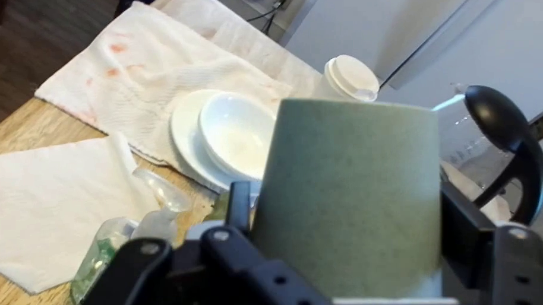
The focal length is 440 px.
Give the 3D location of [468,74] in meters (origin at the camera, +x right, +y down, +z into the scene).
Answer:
(0.715, -0.284, 1.605)

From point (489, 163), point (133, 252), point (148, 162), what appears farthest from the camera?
point (489, 163)

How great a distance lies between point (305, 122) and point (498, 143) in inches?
20.41

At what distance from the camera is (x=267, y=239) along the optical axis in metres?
0.136

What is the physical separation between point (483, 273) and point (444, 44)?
1.582m

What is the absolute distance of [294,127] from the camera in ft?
0.456

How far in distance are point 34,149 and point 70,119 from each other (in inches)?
2.30

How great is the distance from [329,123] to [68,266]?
34.1cm

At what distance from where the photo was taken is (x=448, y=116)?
0.622 metres

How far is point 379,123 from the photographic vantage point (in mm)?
132

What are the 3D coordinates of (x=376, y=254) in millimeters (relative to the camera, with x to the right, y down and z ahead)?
(30, 29, 127)

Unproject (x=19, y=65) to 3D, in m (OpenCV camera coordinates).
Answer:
(-0.952, -0.329, 1.622)

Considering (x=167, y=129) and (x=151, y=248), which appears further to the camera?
(x=167, y=129)

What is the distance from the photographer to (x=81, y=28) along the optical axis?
1.901 meters

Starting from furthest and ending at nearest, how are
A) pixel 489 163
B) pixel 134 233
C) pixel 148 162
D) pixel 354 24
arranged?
pixel 354 24 → pixel 489 163 → pixel 148 162 → pixel 134 233

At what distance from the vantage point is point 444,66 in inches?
63.21

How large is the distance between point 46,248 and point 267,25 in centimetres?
224.8

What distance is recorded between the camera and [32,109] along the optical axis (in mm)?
467

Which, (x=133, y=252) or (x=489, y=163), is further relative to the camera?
(x=489, y=163)

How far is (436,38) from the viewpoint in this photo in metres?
1.542

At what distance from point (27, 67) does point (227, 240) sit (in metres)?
1.810

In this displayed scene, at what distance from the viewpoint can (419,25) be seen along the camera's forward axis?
1542 mm

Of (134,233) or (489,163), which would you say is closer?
(134,233)
